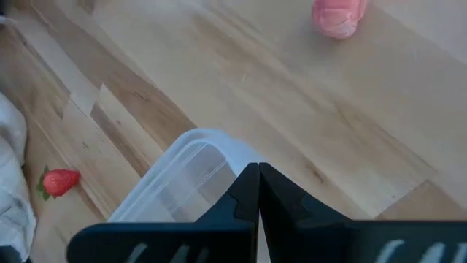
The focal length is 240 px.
### Whether the red strawberry is to the gripper's right. (yes/no)
no

### Tell me how far into the scene the red strawberry sits, measured from the camera. [cm] No need to be exact.
26 cm

### In the wrist image, what vertical offset does the red strawberry have from the end effector's pointing axis? [cm] No need to be exact.
down: 8 cm

